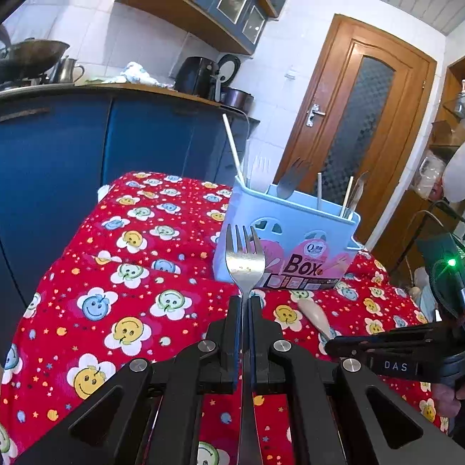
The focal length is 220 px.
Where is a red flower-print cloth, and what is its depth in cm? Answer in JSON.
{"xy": [101, 309], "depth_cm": 16.3}
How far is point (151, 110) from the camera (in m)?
0.603
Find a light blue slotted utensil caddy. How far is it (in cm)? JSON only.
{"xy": [292, 221], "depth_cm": 22.6}
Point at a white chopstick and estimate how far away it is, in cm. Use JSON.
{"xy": [226, 123], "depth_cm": 25.8}
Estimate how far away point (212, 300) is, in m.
0.220
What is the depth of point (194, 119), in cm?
85.0
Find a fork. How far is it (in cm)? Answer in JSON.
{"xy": [246, 267], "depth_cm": 13.0}
